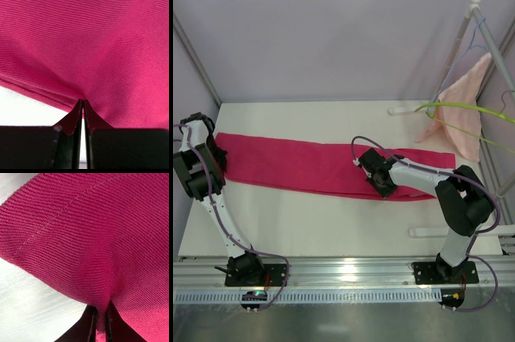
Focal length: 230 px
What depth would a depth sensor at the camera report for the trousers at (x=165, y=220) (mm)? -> 104
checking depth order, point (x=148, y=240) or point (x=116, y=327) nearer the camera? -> point (x=116, y=327)
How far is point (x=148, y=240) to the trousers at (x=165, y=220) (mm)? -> 13
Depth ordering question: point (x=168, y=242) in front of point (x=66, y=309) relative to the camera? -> Yes.
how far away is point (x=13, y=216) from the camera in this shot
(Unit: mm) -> 109
